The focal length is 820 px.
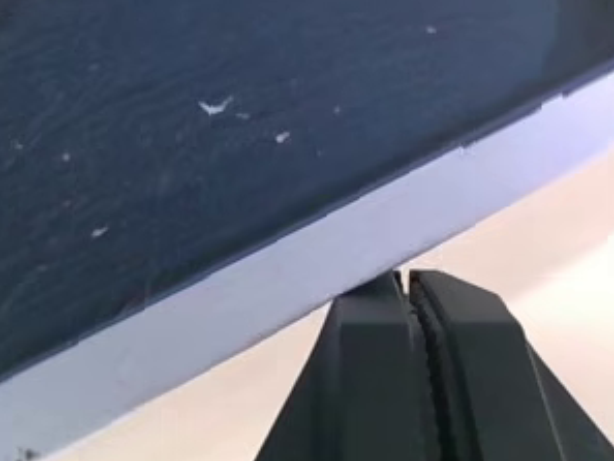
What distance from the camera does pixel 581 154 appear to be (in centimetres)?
9.3

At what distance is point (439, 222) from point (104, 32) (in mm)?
41

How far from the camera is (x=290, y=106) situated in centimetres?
9.1

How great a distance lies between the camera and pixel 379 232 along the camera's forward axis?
8.7 cm

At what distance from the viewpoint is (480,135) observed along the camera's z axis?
0.092m

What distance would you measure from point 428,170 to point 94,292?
0.123ft

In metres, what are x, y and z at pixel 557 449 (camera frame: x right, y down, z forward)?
(0.021, 0.018, 0.066)

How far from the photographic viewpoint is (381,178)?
0.301ft

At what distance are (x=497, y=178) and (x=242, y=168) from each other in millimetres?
28

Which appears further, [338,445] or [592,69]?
[592,69]

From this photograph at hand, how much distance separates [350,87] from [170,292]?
0.100 ft

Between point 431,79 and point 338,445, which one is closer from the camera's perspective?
point 338,445

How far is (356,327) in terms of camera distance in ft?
0.257

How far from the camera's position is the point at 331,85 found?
0.092 metres

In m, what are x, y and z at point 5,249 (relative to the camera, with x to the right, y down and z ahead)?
(-0.030, 0.002, 0.083)

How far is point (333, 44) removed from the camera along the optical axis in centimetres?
9.2

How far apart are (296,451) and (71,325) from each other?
2.8 cm

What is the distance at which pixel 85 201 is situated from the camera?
0.084 meters

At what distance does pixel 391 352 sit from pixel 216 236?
2.3 cm

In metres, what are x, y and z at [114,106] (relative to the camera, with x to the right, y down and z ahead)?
(-0.020, -0.013, 0.086)

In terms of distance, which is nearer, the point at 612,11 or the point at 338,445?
the point at 338,445
